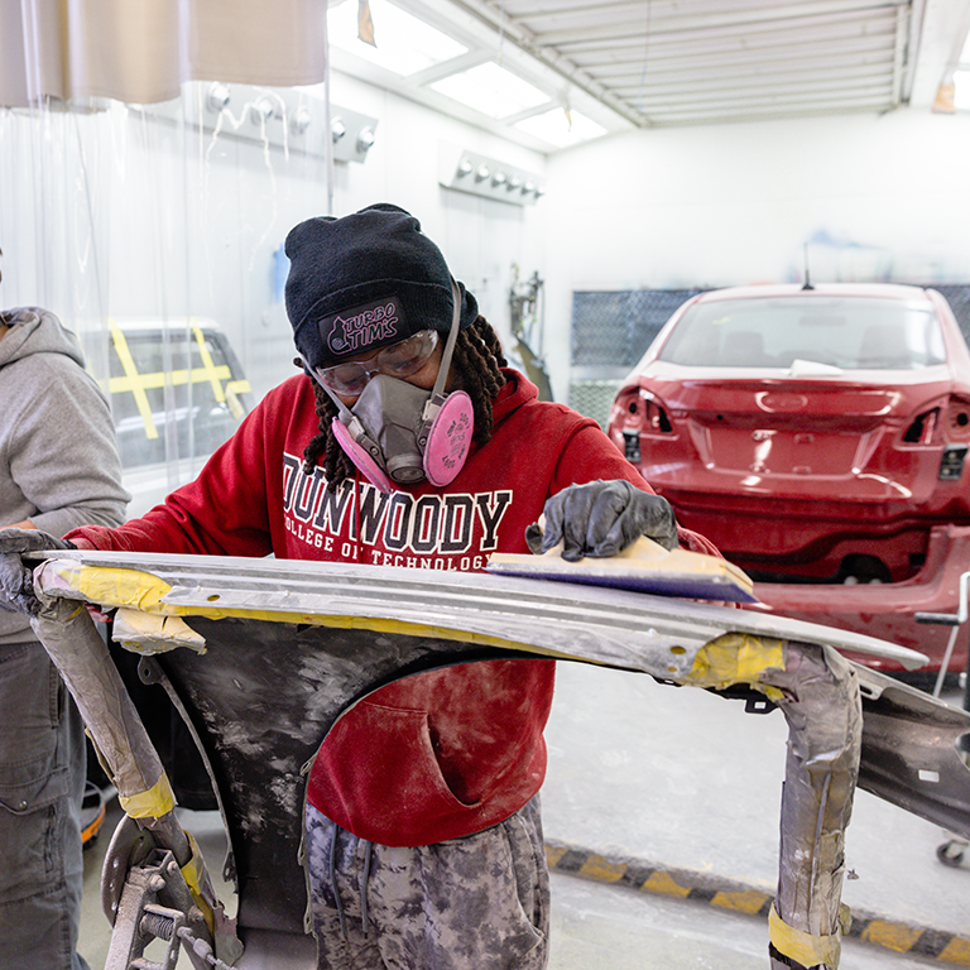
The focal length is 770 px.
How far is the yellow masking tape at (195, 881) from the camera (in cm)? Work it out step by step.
Endpoints: (183, 830), (214, 922)
Physical span ≈ 12.8 cm
Span in pixels = sqrt((214 - 183)^2 + (922 - 830)^2) = 97 px
Distance from the camera = focal length * physical span / span in pixels = 770 * 12.8 / 97 = 101.6 cm
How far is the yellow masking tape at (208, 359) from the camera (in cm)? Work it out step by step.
Endpoints: (196, 324), (223, 402)
Physical span ≈ 29.8 cm
Span in pixels = sqrt((223 - 196)^2 + (402 - 324)^2) = 83 px
Distance from the camera = focal length * physical span / span in pixels = 770 * 29.8 / 83 = 276.5 cm
